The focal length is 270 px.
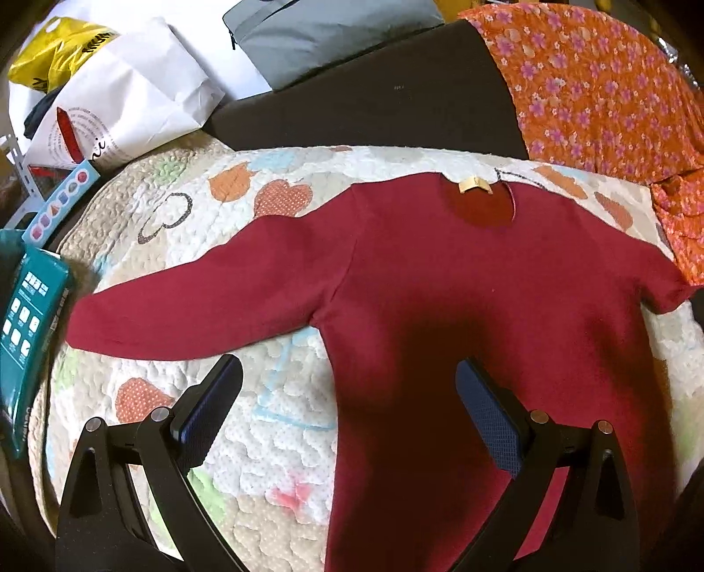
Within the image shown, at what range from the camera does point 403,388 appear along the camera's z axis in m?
0.189

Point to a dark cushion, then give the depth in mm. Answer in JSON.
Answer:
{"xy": [374, 101], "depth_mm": 389}

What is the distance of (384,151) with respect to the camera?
0.403 meters

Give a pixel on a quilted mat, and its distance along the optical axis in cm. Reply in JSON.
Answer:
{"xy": [272, 422], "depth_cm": 19.0}

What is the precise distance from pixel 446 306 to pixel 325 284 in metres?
0.108

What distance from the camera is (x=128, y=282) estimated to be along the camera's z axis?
0.269m

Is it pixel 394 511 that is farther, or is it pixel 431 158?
pixel 431 158

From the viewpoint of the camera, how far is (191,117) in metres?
0.399

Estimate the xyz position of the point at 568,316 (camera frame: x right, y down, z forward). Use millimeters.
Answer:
(203, 25, 191)

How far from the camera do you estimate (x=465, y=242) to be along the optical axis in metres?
0.261

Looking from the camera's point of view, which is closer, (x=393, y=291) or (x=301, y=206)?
(x=393, y=291)

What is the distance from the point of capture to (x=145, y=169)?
1.314 ft

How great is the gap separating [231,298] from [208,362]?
65 mm

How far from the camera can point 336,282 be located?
0.243m

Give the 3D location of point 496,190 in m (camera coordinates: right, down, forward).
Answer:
(0.195, -0.132, 0.307)

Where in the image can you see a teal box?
(27, 352)

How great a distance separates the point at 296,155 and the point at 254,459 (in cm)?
43.0

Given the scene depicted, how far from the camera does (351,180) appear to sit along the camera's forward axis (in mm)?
351

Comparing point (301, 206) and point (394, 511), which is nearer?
point (394, 511)

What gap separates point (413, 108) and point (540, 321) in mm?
391
